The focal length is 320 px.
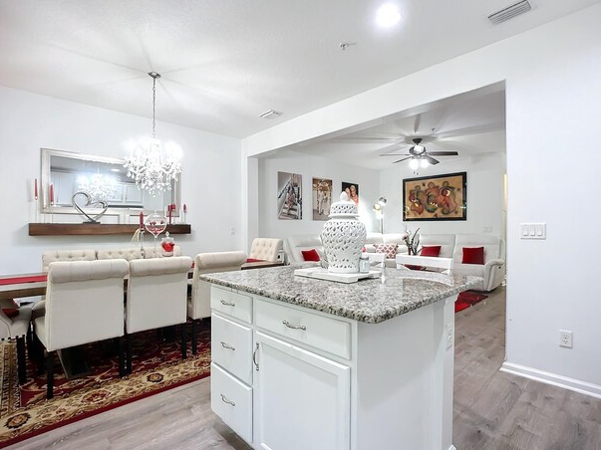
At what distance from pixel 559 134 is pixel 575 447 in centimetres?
187

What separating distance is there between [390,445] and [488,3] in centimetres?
256

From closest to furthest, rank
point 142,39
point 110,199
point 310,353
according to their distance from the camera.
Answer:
point 310,353 → point 142,39 → point 110,199

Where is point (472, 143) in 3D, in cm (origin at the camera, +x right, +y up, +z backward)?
(289, 136, -521)

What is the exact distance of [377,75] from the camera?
9.90 feet

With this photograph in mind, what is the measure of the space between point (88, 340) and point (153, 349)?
757 millimetres

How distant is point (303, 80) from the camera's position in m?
3.17

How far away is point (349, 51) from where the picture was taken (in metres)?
2.62

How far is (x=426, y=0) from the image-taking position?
2004mm

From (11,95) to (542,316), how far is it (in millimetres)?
5293

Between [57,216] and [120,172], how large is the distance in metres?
0.84

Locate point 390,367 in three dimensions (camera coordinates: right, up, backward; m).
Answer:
(0.31, -0.49, -1.09)

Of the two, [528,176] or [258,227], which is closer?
[528,176]

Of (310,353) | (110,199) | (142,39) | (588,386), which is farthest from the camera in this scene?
(110,199)

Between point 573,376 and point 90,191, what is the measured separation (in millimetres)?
4894

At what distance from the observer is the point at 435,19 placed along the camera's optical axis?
86.0 inches

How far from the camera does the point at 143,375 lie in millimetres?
2326

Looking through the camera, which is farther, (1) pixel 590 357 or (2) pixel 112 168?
(2) pixel 112 168

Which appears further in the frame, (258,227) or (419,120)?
(258,227)

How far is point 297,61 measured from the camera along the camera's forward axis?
281cm

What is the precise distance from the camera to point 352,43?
251cm

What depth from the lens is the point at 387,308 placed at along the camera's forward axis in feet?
3.13

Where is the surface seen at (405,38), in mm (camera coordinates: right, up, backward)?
(811, 1446, -2416)
